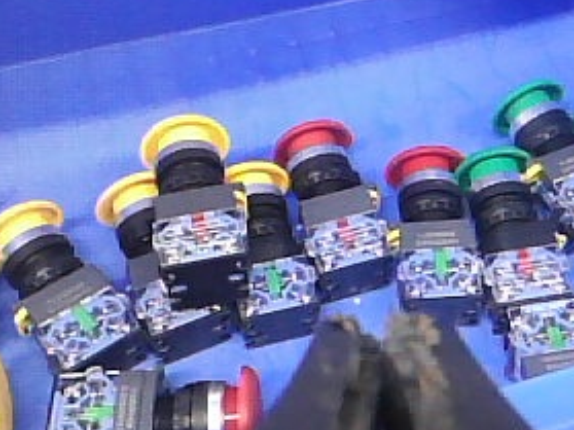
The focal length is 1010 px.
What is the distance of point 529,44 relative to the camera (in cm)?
52.8

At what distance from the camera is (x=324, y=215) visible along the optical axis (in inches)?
17.37

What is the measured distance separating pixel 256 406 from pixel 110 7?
0.223 meters

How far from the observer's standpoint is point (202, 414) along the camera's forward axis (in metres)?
0.389

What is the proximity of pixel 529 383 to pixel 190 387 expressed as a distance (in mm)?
178

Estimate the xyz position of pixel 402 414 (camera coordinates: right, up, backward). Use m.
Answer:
(0.011, -0.019, -0.100)

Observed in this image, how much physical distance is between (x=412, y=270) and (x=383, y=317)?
2.8 centimetres

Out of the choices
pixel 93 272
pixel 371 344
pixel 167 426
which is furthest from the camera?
pixel 93 272

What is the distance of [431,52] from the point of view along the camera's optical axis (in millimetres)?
528

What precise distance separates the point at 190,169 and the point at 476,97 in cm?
16.4

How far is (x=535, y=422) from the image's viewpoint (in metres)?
0.245

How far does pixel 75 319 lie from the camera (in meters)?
0.412

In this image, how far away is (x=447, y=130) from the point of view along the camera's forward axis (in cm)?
49.6

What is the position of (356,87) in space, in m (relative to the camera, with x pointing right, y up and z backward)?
(0.036, 0.065, -0.516)

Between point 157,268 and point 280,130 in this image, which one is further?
point 280,130

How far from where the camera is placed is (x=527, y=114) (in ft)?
1.529

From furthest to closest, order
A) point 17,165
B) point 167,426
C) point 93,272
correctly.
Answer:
1. point 17,165
2. point 93,272
3. point 167,426

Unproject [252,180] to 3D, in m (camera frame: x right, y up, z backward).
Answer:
(-0.015, 0.015, -0.449)

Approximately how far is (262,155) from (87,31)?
0.365 ft

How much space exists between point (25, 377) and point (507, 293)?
198 mm

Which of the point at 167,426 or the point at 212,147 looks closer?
the point at 167,426

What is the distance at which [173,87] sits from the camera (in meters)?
0.518

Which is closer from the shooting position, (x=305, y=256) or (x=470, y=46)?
(x=305, y=256)
